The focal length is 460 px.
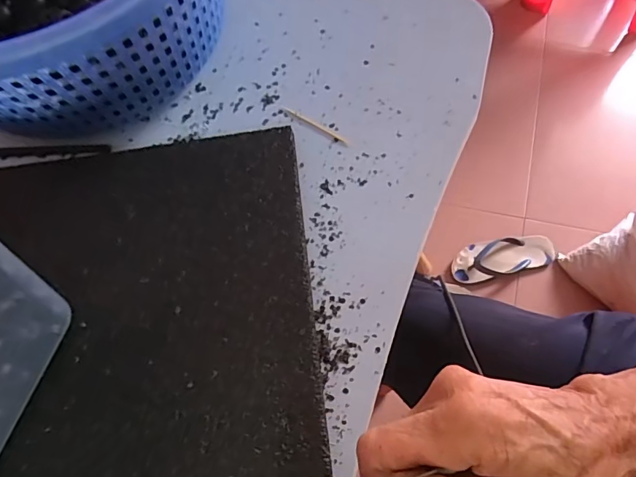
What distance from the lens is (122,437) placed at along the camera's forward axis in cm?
25.8

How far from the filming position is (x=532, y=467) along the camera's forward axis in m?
0.166

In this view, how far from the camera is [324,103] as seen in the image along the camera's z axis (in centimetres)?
35.7

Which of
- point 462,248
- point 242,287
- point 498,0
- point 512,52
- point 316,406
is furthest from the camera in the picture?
point 498,0

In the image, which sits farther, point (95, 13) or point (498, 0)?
point (498, 0)

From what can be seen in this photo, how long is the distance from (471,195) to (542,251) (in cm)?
23.3

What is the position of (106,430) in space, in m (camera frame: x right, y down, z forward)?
(-0.113, 0.105, 0.261)

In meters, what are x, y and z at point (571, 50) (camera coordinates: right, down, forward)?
(0.858, -0.631, 1.511)

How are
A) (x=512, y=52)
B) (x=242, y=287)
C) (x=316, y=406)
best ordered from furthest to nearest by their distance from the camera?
(x=512, y=52) > (x=242, y=287) > (x=316, y=406)

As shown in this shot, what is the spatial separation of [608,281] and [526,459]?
2.956 feet

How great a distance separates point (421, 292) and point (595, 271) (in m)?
0.652

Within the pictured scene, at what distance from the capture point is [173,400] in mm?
263

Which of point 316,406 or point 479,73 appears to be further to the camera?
point 479,73

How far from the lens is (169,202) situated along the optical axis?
323 mm

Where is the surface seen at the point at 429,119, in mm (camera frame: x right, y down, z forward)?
(83, -86, 338)

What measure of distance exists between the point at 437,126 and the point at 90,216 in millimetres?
243

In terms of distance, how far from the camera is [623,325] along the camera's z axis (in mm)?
392

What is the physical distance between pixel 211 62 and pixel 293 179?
0.437 ft

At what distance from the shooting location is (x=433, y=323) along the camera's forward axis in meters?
0.452

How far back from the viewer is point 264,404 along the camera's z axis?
253 mm

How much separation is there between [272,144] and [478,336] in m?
0.257

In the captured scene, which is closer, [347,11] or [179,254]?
[179,254]

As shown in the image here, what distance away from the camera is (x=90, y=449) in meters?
0.258
